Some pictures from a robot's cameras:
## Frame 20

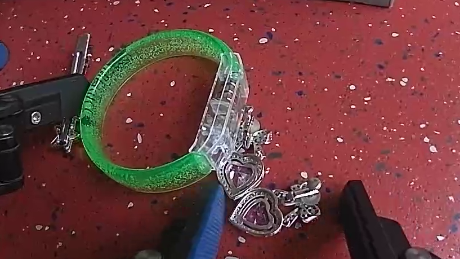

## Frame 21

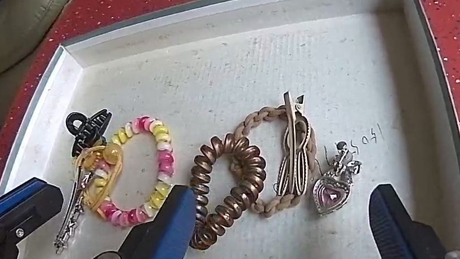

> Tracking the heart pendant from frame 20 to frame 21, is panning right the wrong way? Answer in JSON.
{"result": "no"}
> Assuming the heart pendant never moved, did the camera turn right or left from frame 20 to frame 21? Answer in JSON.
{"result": "left"}
